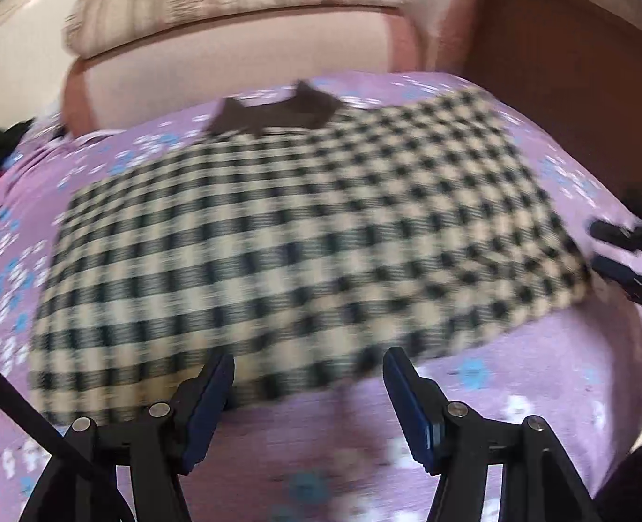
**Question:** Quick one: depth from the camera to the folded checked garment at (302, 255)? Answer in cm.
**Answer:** By my estimate, the folded checked garment at (302, 255) is 18.4 cm from the camera.

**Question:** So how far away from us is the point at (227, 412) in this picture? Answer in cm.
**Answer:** The photo places the point at (227, 412) at a depth of 13.7 cm.

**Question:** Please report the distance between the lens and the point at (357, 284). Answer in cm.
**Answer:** The scene depth at the point at (357, 284) is 18.2 cm.

